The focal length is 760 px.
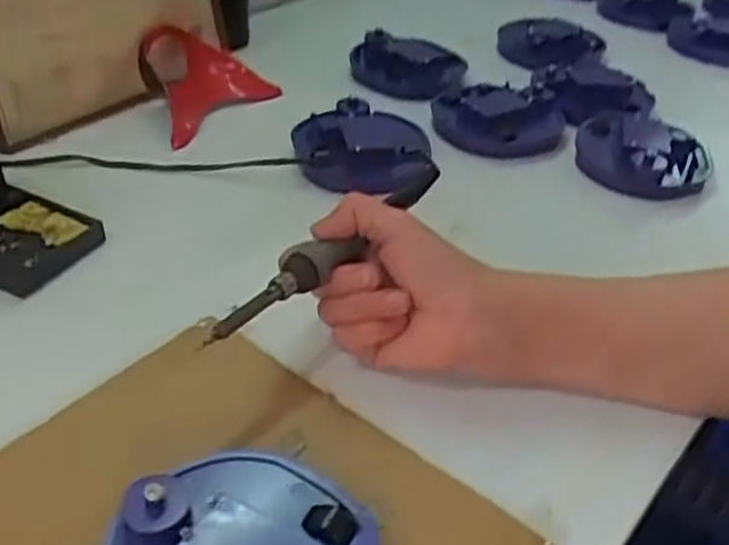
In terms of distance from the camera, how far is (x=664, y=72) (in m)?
0.887

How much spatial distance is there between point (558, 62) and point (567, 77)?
2.6cm

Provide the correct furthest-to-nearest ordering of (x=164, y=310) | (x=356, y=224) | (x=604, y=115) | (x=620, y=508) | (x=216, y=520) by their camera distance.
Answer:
(x=604, y=115)
(x=164, y=310)
(x=356, y=224)
(x=620, y=508)
(x=216, y=520)

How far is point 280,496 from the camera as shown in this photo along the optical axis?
1.079 feet

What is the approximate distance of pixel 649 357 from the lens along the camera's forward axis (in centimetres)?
41.0

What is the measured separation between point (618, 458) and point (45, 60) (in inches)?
18.01

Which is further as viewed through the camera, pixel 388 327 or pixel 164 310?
pixel 164 310

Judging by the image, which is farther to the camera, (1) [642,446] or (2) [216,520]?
(1) [642,446]

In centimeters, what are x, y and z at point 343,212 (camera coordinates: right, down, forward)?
(-1.1, -3.2, 41.1)

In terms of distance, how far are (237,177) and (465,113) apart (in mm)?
208

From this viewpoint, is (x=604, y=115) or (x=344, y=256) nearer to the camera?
(x=344, y=256)

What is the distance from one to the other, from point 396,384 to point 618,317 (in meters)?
0.125

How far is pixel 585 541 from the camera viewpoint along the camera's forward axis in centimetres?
35.1

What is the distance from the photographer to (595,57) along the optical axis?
79.8 centimetres

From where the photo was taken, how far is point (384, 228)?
40.2 centimetres

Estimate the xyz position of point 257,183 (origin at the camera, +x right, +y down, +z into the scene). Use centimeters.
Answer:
(-8.1, -6.7, 57.4)

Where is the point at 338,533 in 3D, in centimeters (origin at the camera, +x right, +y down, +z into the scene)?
(-1.1, 11.0, 32.0)

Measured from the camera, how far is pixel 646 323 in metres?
0.411

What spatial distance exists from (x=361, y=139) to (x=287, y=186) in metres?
0.067

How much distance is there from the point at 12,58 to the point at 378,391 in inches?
15.15

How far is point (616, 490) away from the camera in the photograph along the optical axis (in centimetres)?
37.9

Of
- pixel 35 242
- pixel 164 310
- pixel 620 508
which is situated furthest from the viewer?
pixel 164 310

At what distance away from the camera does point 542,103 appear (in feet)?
2.207
